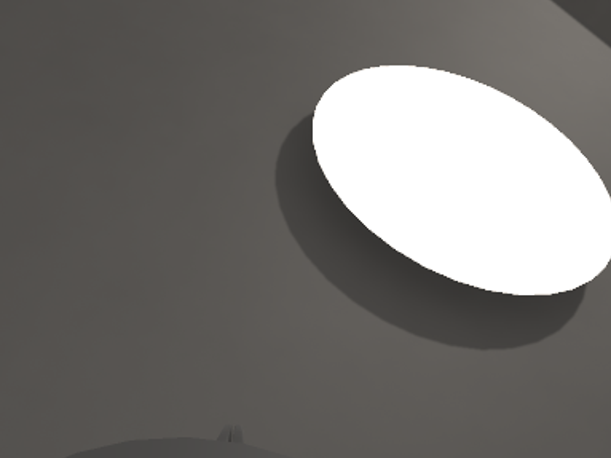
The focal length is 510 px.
* **the plate at column 465, row 181 depth from viewpoint:** 39.6 cm
* **lens-to-spot at column 300, row 417 distance:** 25.2 cm
* **closest between the spot at column 413, row 5 and the spot at column 99, row 439:** the spot at column 99, row 439
* **the spot at column 536, row 131 camera range:** 43.5 cm
* **z offset the spot at column 157, row 147 from the spot at column 29, row 227:** 6.5 cm
